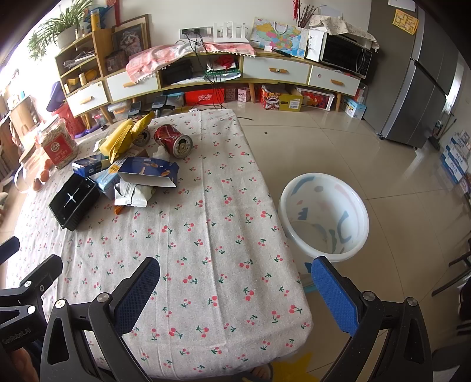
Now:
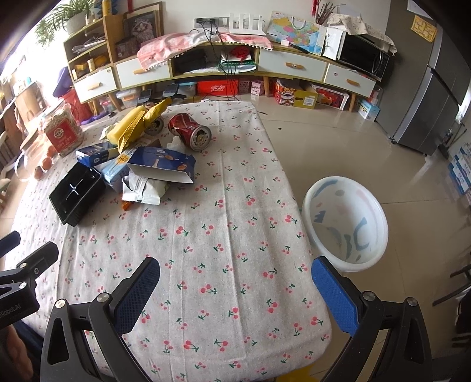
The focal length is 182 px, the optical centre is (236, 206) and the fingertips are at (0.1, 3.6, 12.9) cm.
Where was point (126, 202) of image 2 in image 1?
[118, 207]
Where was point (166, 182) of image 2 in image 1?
[152, 187]
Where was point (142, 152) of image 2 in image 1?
[131, 162]
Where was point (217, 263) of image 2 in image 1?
[197, 256]
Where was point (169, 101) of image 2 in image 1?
[154, 114]
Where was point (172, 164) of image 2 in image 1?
[157, 171]
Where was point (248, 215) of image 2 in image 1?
[225, 212]
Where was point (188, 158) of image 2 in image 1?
[172, 165]
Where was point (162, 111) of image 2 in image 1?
[147, 124]
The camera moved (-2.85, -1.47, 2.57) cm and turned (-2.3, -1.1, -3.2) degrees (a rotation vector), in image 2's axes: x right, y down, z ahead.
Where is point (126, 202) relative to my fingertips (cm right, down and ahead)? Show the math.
Same point in image 1: (118, 207)
Lens distortion: too large to triangulate
Depth by eye ≈ 24.8 cm
Right of the camera ≈ -17.4 cm
Down from the camera ≈ -0.6 cm
Offset = (right, down, depth) - fingertips = (-17.4, -0.6, 24.8) - (0.1, 3.6, 12.9) = (-17.5, -4.2, 11.9) cm
Would closing now pinch that exact spot? no
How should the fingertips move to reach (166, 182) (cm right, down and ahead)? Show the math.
Same point in image 1: (152, 187)
Lens distortion: small
Without the rotation = (152, 187) rotated by (2.3, 1.1, 3.2) degrees = (157, 175)
Shift in x = 157 - 166 = -9 px, too small to triangulate
Depth by eye ≈ 25.5 cm
Right of the camera ≈ -10.5 cm
Down from the camera ≈ -3.7 cm
Offset = (right, down, depth) - fingertips = (-10.5, -3.7, 25.5) - (0.1, 3.6, 12.9) = (-10.6, -7.3, 12.6) cm
Would closing now pinch that exact spot? no
